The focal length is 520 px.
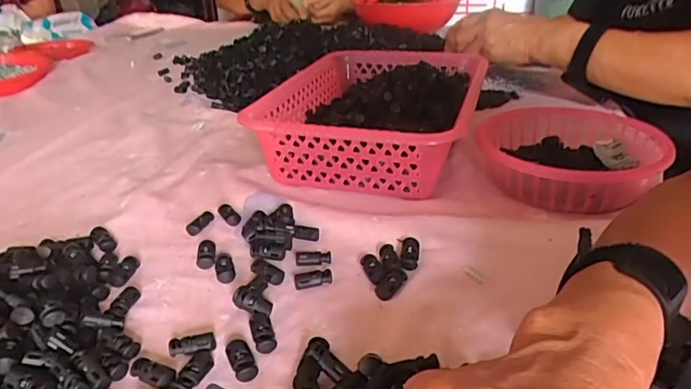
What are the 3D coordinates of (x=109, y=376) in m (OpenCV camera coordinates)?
(-0.136, 0.105, 0.301)

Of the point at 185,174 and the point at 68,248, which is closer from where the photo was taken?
the point at 68,248

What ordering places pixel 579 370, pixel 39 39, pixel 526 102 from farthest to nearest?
pixel 39 39, pixel 526 102, pixel 579 370

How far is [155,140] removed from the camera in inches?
24.89

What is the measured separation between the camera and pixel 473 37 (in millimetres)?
729

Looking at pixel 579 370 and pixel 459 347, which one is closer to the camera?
pixel 579 370

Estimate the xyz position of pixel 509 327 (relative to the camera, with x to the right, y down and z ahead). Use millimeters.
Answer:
(107, 86, 337)

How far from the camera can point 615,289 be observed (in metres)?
0.253

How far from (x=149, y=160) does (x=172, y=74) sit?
1.182ft

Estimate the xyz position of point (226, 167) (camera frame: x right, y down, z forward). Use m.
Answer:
(-0.127, -0.029, 0.557)

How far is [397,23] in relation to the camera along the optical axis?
0.965 metres

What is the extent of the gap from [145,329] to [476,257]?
24.3 centimetres

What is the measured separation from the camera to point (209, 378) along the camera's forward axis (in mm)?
309

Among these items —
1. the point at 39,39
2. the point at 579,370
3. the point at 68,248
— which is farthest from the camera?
the point at 39,39

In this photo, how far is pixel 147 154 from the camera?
59.6 centimetres

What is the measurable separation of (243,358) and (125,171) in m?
0.333

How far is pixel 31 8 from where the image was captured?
1.423 m

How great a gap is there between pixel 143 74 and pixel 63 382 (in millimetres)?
702

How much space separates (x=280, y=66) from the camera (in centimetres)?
74.6

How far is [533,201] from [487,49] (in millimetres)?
323

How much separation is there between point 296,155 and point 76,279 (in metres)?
0.212

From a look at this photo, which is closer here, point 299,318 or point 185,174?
point 299,318

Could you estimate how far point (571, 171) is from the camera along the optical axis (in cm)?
42.0
